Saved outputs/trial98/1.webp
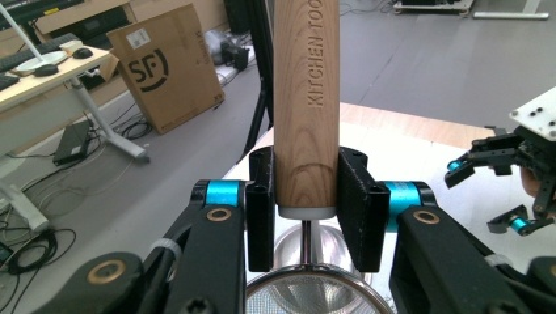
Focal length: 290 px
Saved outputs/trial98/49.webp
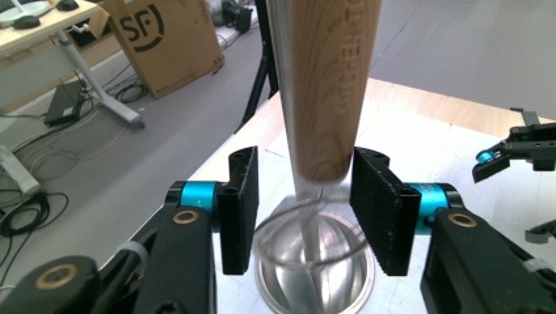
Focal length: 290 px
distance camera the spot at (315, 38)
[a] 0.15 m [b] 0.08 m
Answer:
b
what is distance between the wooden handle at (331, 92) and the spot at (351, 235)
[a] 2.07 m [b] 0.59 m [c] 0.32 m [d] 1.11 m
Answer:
c
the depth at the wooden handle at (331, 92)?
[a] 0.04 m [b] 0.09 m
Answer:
b
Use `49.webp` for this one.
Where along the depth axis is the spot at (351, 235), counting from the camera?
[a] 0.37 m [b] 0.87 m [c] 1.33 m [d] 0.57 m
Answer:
a
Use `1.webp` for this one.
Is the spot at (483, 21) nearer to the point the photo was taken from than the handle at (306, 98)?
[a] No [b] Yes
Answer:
a
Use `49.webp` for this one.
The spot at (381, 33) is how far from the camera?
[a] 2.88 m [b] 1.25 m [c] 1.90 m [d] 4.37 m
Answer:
c
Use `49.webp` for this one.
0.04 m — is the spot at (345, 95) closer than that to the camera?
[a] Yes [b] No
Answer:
b
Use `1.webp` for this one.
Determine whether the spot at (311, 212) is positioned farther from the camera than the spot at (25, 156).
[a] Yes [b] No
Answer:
b
